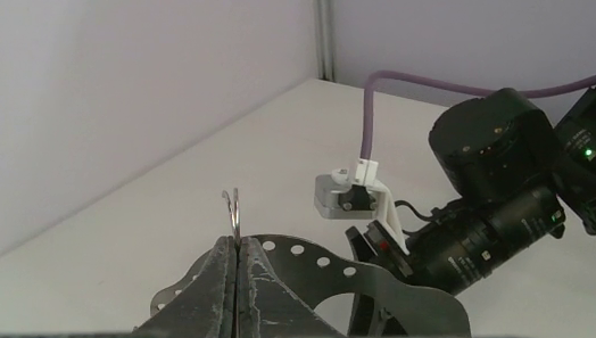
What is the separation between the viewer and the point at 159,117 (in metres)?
0.825

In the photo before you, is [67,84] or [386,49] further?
[386,49]

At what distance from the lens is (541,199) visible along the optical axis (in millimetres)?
361

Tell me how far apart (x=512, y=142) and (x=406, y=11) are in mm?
698

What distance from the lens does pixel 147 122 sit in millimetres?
807

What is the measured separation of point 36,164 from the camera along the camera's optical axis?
2.211 feet

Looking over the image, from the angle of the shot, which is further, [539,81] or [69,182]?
[539,81]

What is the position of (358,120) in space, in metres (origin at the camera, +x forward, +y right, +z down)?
(0.922, 0.108, -0.089)

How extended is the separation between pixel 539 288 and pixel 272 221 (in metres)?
0.333

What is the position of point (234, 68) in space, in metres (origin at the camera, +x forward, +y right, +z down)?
(0.929, -0.123, -0.189)

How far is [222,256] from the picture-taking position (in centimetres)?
12.3

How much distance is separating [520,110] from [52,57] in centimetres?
59.0

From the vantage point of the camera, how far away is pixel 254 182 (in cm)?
77.8

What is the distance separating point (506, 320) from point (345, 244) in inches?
7.98

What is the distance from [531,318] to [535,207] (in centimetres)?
21.9

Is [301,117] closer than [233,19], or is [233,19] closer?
[233,19]

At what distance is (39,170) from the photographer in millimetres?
681

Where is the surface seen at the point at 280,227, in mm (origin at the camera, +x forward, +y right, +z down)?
(680, -27, 81)

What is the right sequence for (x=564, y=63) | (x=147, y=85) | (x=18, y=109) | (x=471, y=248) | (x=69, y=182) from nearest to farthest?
(x=471, y=248), (x=18, y=109), (x=69, y=182), (x=147, y=85), (x=564, y=63)

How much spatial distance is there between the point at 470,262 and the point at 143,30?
605mm

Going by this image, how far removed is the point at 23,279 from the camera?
622 mm

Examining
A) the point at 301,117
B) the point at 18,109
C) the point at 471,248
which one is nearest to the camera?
the point at 471,248

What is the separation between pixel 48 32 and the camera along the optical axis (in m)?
0.637
